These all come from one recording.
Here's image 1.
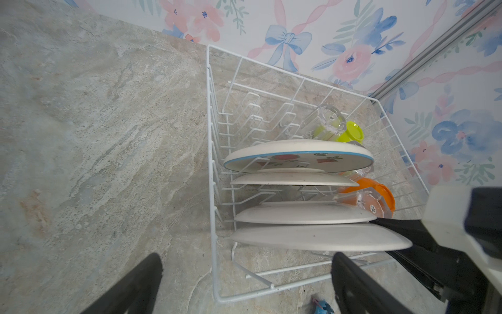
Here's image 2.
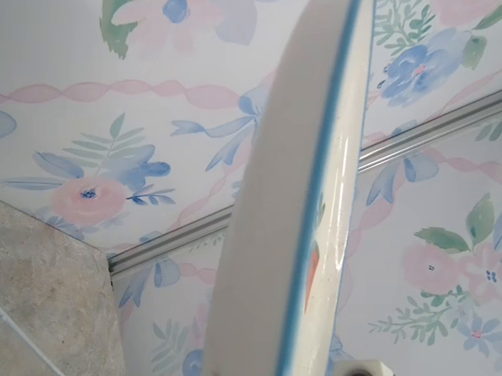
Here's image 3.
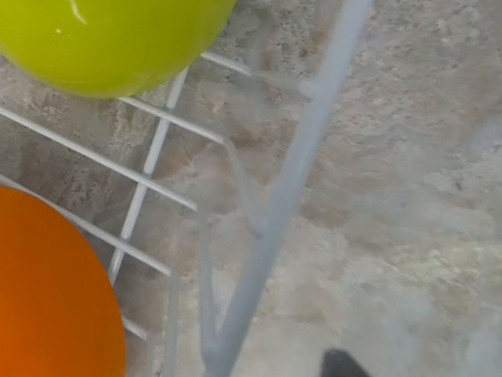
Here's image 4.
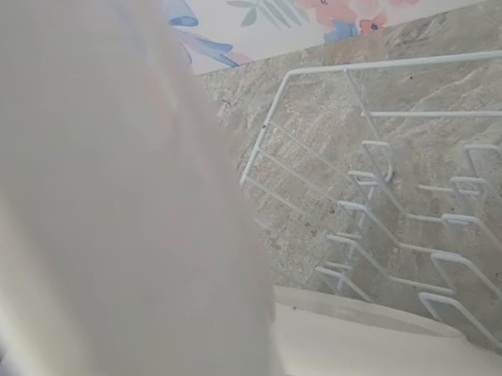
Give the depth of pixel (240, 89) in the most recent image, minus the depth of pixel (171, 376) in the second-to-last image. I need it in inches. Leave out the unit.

18.4

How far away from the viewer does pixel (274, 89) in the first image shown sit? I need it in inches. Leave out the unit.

19.9

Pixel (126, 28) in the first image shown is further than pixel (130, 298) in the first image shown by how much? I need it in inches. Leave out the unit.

12.6

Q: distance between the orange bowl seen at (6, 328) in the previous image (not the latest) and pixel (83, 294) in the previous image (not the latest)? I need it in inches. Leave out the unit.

1.2

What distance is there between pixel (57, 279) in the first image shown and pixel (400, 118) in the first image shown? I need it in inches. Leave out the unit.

39.5

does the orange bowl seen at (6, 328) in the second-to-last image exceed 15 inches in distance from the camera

No

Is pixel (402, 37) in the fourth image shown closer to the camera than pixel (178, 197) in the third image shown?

No

